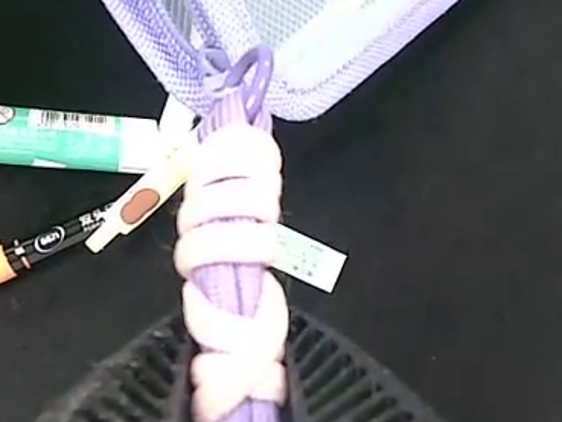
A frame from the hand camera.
depth of the surface at (x=334, y=130) relative to the surface at (x=360, y=361), how much more

About 16.3 centimetres.

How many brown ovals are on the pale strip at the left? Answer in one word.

One

Now determine: the small white label at (x=306, y=256) or the surface at (x=200, y=290), which is farther from the camera?

It would be the small white label at (x=306, y=256).

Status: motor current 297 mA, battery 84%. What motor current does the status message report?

The status message reports a motor current of 297 mA.

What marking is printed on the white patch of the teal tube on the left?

It has a black barcode printed on it.

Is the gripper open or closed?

The gripper is closed around the wrapped bundle of purple cords.

Camera distance of the surface at (x=183, y=335)?

The depth is 11.7 centimetres.

